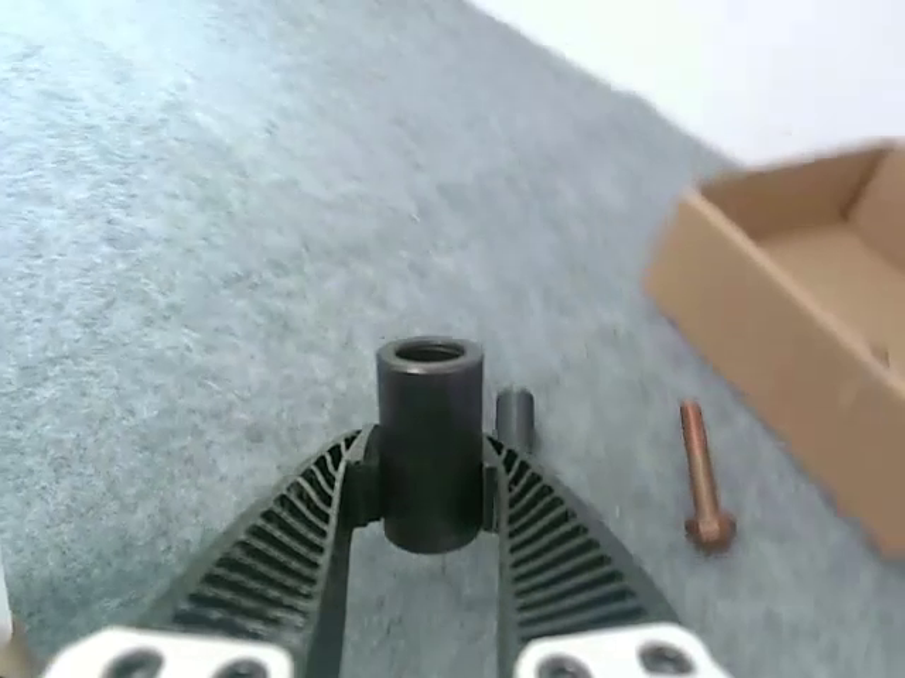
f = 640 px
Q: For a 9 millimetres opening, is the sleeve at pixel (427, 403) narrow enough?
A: no
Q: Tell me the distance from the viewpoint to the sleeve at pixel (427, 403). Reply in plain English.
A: The range from the camera to the sleeve at pixel (427, 403) is 0.12 metres.
